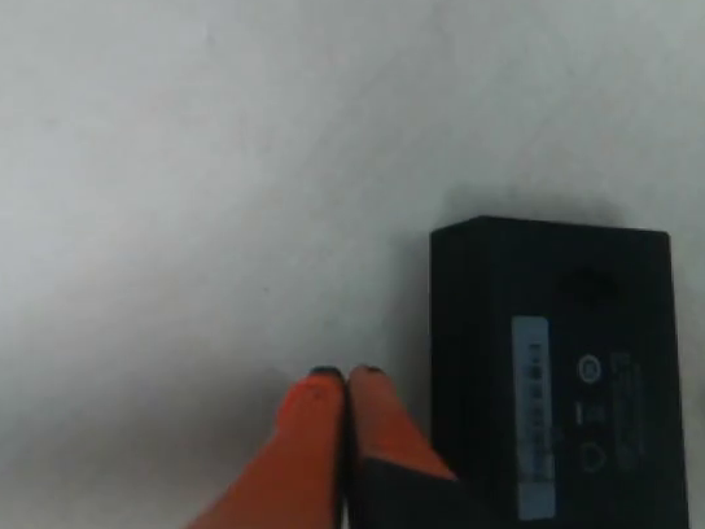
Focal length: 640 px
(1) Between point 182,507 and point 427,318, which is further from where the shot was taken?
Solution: point 427,318
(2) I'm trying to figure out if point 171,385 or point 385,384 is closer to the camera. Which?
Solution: Looks like point 385,384.
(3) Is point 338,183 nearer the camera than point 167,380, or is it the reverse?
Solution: Point 167,380, it seems.
